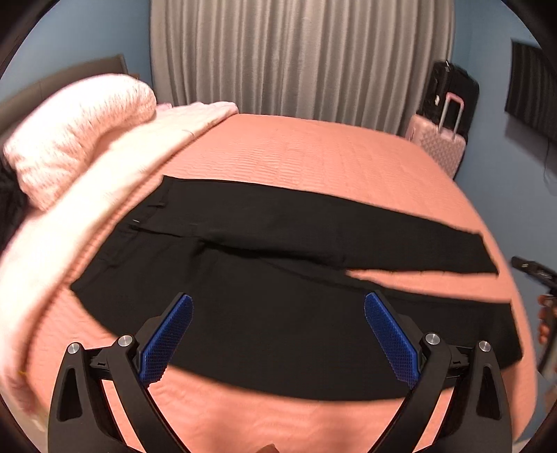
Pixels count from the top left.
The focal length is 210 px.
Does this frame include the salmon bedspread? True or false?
True
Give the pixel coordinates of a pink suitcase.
[439, 143]
